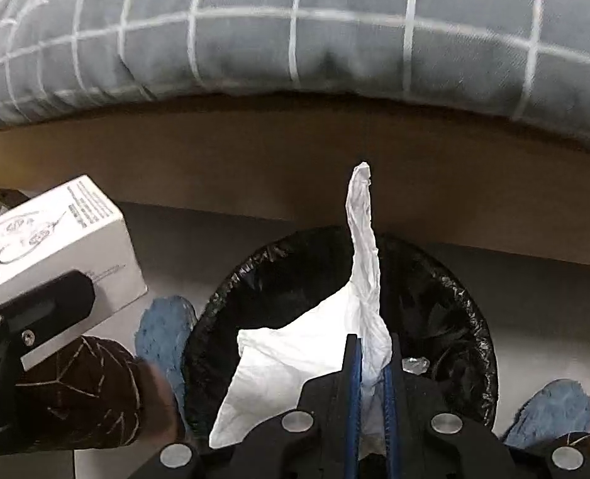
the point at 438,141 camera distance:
8.0in
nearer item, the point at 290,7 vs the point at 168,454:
The point at 168,454
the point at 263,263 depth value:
14.4in
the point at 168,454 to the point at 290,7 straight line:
6.2in
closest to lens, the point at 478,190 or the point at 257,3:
The point at 257,3
